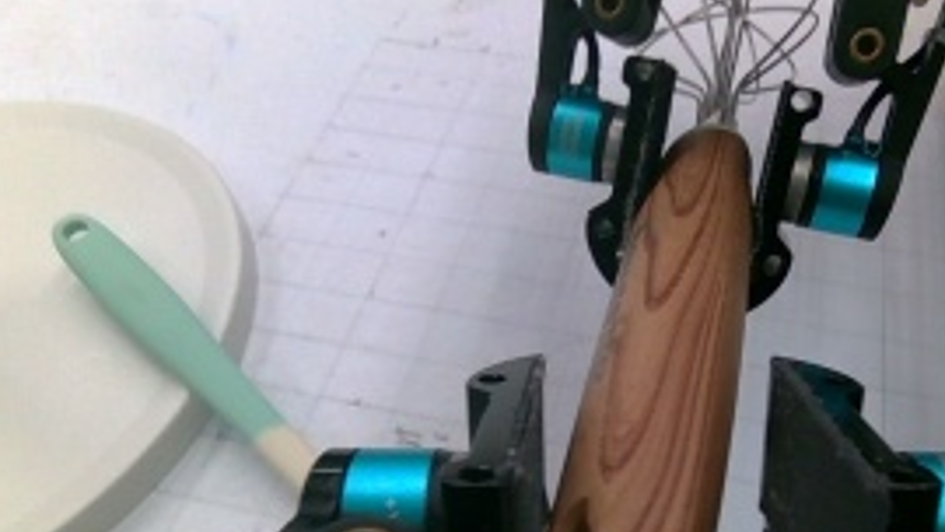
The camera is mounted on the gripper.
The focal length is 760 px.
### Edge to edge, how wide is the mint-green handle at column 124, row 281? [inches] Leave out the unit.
0.7

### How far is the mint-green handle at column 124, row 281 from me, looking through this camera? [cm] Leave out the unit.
22.3

